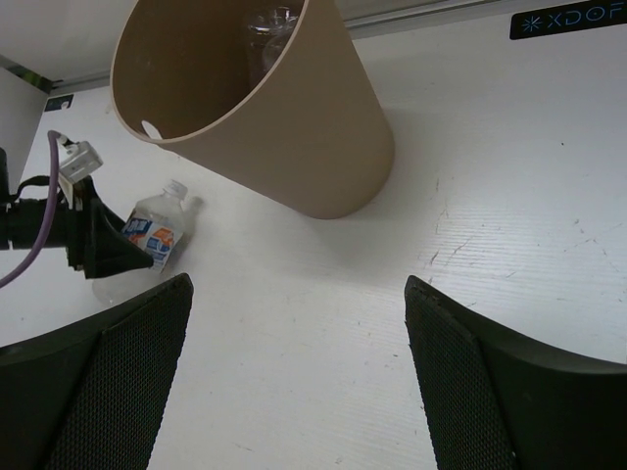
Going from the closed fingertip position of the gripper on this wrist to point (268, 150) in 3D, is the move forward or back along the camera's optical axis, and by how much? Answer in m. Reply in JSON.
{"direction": "forward", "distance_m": 0.139}

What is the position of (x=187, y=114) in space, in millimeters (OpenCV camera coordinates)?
(-124, -125, 377)

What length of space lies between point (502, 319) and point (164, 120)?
0.36 metres

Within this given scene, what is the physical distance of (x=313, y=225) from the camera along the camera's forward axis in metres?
0.48

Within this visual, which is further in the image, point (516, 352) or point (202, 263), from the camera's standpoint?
point (202, 263)

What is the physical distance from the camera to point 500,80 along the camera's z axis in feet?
1.38

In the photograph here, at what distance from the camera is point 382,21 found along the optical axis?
20.23 inches

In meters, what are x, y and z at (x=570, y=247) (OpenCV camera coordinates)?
(0.238, 0.006, 0.352)

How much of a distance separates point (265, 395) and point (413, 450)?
178mm

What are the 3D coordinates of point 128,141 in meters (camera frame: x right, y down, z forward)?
(-0.345, -0.185, 0.710)

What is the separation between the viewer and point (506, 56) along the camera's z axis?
1.386 feet

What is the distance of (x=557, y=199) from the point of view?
366mm

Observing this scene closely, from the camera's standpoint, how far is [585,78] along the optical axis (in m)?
0.38

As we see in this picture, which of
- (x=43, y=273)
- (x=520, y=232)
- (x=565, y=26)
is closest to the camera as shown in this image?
(x=520, y=232)

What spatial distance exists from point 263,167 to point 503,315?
10.33 inches

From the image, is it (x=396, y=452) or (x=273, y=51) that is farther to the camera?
(x=396, y=452)

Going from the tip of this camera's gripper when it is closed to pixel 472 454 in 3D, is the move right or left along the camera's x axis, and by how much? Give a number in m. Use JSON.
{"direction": "right", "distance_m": 0.042}

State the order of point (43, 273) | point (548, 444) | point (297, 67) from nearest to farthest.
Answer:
point (548, 444) → point (297, 67) → point (43, 273)

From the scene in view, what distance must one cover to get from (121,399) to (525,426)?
0.09m

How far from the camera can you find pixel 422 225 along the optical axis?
0.42 meters

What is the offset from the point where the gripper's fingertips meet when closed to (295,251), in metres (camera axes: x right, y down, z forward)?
(-0.017, -0.004, 0.337)

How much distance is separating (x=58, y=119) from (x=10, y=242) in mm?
552

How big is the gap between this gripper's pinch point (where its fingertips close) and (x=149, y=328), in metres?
0.06

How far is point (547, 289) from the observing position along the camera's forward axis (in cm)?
35.2

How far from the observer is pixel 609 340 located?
323mm

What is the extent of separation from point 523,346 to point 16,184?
1153mm

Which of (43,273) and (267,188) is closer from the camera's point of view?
(267,188)
